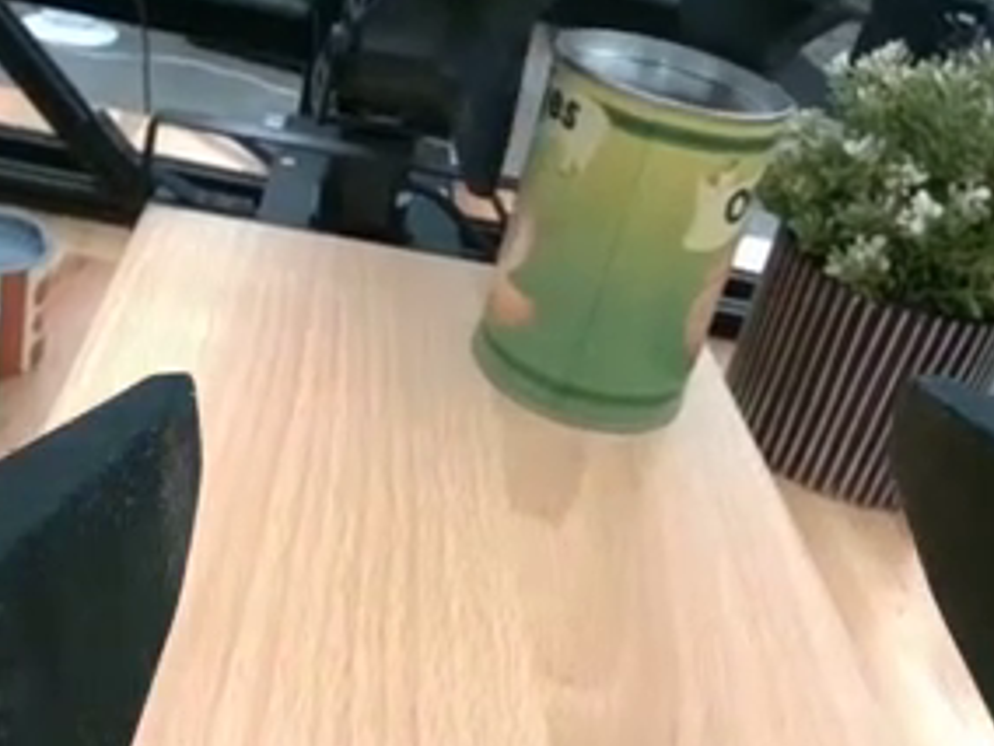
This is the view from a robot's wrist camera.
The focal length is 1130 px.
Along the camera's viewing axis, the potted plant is 52.9 cm out.
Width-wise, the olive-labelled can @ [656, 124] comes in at 6.0 cm.
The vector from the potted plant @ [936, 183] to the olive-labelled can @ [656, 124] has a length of 28.9 cm.
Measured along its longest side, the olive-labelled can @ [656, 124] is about 11.3 cm.
